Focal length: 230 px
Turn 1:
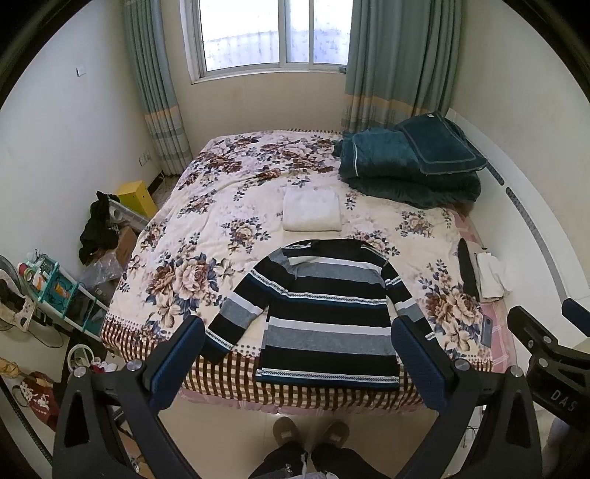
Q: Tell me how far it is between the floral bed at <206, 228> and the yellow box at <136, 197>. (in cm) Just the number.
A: 94.3
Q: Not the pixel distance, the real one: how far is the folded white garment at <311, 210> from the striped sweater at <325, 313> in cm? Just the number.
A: 44.9
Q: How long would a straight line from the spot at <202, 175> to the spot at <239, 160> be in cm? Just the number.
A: 24.6
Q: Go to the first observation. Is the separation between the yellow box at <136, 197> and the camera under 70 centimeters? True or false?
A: false
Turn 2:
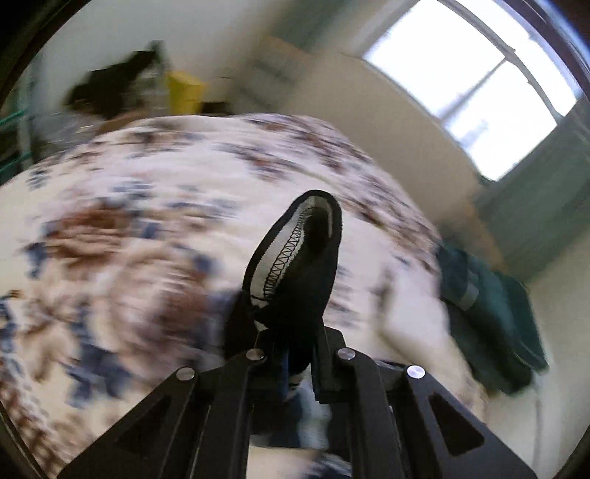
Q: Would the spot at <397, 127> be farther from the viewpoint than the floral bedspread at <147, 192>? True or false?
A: true
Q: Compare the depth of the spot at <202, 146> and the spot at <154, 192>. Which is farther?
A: spot at <202, 146>
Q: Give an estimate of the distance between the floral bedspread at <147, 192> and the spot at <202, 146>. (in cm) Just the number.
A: 18.7
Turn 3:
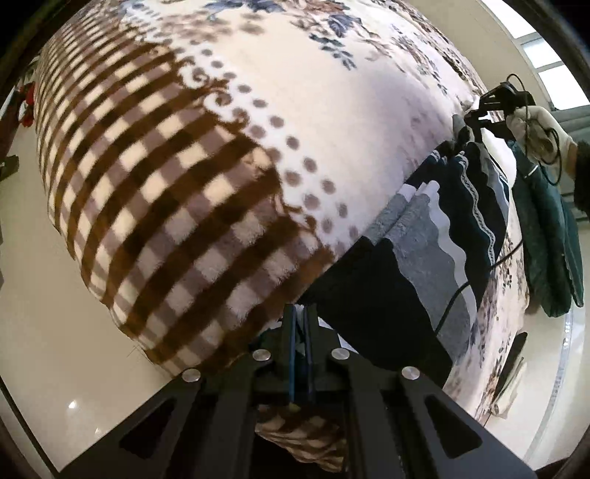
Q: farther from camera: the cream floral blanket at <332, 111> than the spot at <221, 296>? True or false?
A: true
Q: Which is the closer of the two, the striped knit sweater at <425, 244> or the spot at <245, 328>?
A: spot at <245, 328>
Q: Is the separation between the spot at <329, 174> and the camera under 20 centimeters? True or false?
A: true
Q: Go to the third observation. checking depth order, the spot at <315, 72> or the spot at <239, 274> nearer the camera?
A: spot at <239, 274>
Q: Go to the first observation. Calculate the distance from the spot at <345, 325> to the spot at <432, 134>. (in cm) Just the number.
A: 103.8
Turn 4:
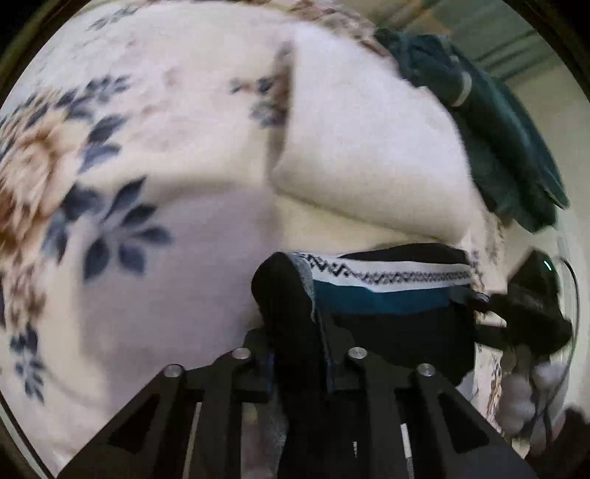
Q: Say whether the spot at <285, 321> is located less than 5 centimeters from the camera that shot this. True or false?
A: false
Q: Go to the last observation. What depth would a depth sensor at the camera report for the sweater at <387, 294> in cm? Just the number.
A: 14.0
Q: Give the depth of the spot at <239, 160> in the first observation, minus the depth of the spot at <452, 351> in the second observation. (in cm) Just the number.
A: 71.4
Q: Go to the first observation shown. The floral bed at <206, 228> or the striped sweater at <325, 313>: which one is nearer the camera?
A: striped sweater
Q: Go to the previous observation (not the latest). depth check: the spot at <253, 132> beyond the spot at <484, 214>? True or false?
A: false
